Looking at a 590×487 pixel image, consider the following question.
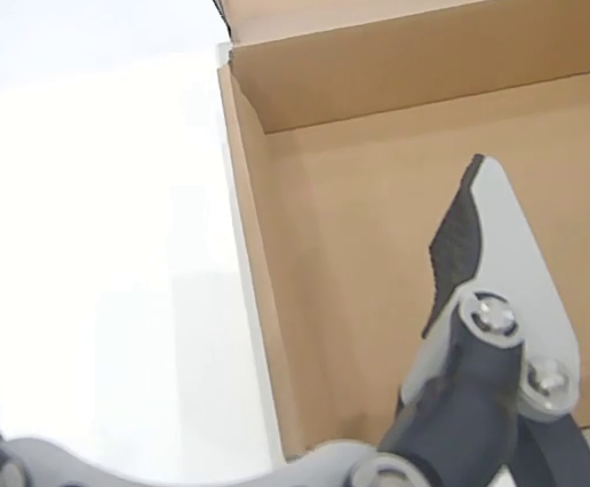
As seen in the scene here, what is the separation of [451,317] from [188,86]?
35.6 centimetres

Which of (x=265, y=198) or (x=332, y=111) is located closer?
(x=265, y=198)

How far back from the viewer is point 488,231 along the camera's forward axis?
108mm

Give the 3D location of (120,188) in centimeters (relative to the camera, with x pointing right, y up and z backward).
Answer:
(-11.8, 3.6, -36.3)

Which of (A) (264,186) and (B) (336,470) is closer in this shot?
(B) (336,470)

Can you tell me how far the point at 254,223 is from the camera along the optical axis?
0.836ft

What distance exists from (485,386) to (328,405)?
191 mm

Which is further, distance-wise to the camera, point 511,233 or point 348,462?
point 511,233

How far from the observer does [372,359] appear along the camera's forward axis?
0.294 metres

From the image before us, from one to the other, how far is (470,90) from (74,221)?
276 millimetres

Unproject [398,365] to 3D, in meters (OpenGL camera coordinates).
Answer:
(0.048, -0.057, -0.292)

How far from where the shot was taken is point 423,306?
1.004ft

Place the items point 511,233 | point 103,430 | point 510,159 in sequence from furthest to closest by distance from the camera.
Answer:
1. point 510,159
2. point 103,430
3. point 511,233

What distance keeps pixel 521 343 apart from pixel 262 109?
28.6 centimetres

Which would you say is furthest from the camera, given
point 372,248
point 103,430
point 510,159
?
point 510,159

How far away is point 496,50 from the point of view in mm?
357

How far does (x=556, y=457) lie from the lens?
0.091m

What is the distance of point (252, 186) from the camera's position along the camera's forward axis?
0.270 m

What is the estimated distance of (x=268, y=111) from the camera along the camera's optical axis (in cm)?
35.7

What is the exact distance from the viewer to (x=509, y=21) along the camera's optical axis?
1.127ft

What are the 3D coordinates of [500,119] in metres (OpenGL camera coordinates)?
(0.130, 0.079, -0.366)

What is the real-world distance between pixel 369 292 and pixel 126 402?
0.462 feet

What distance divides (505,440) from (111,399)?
0.253m
